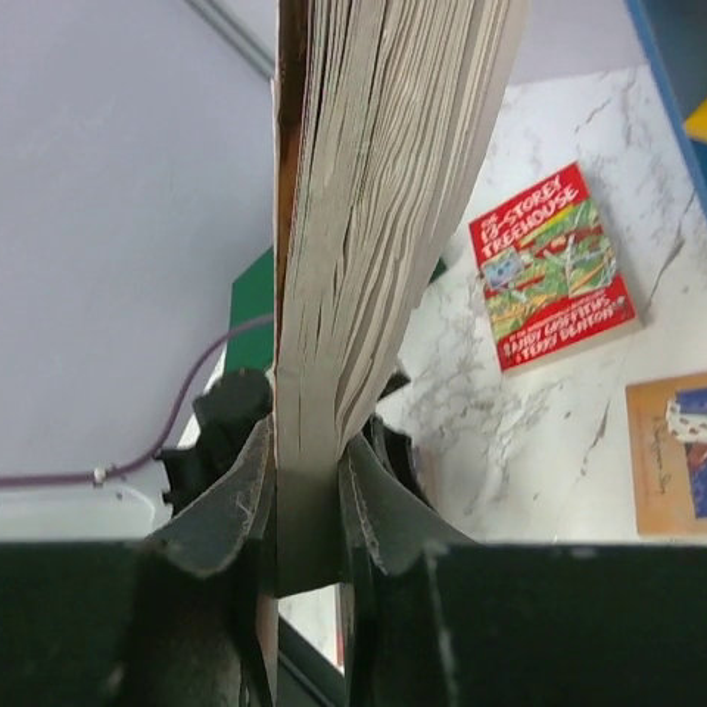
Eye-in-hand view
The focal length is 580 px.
how far away is the book at 558,298 from the camera in this shot -> 54.8 cm.
From this photo, how wide is the book at 558,298? -> 12.7 cm.
